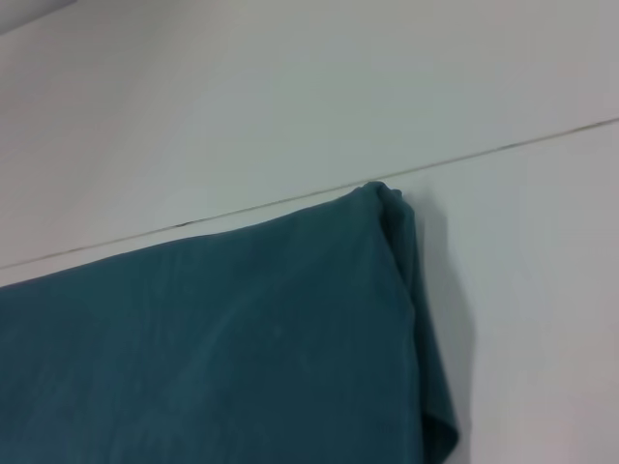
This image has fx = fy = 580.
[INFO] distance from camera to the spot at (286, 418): 31 cm
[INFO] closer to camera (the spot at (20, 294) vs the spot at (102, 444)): the spot at (102, 444)
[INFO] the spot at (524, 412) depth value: 27 cm
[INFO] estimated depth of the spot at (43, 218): 56 cm
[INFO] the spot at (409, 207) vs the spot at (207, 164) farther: the spot at (207, 164)
